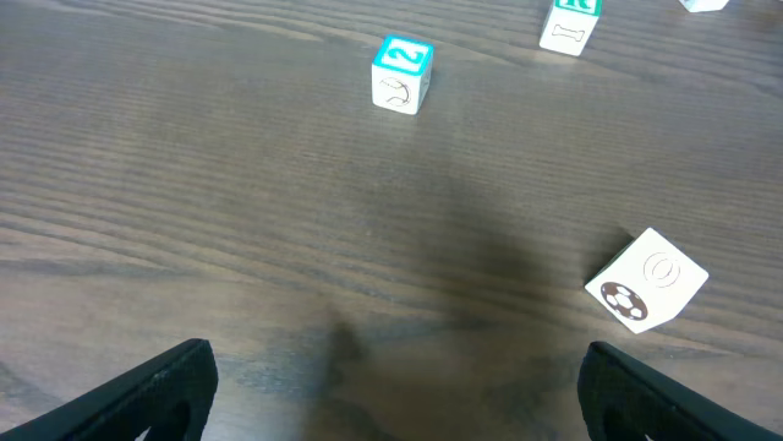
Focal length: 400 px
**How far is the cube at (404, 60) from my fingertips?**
7.1 inches

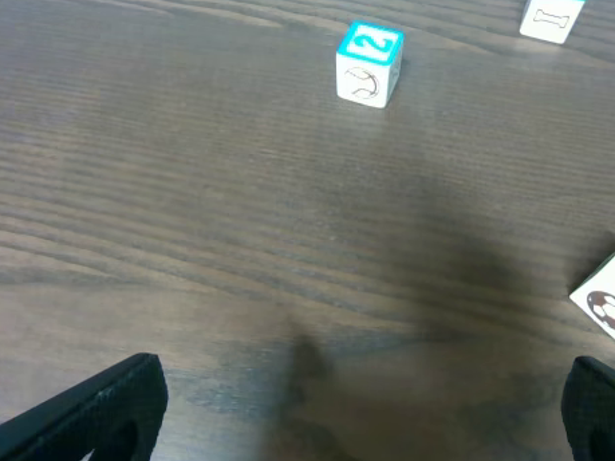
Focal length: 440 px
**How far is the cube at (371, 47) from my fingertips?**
7.1 inches

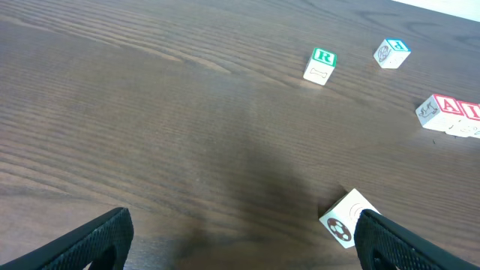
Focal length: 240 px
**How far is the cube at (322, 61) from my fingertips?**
9.9 inches

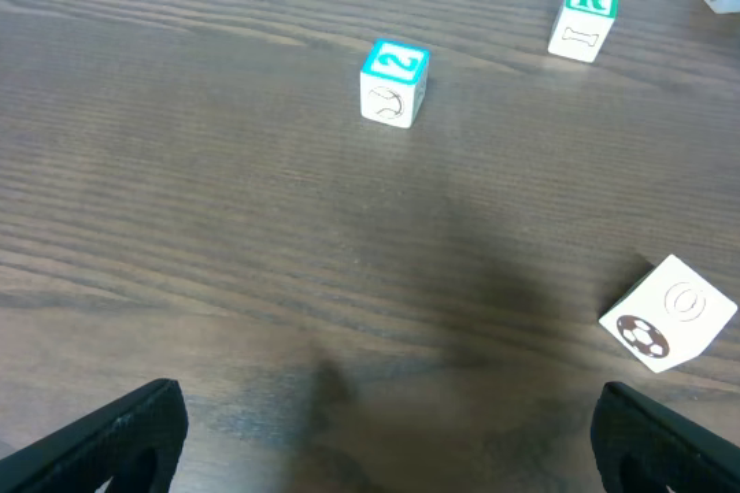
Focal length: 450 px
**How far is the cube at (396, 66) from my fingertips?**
7.1 inches

